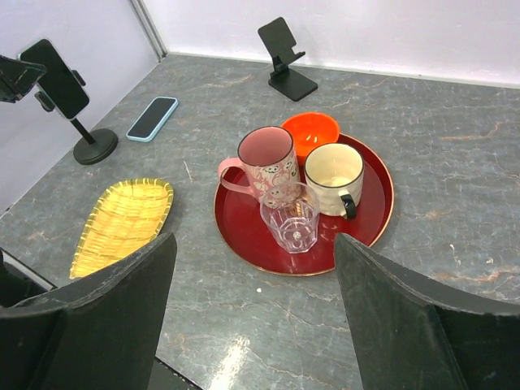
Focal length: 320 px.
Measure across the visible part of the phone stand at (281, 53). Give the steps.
True size ~ 17.5 cm
Opposite edges: (269, 22), (299, 100)
Apparent size = sqrt((299 - 269)**2 + (100 - 22)**2) = 84 px
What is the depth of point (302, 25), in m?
0.753
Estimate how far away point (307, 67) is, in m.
0.801
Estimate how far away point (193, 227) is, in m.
0.578
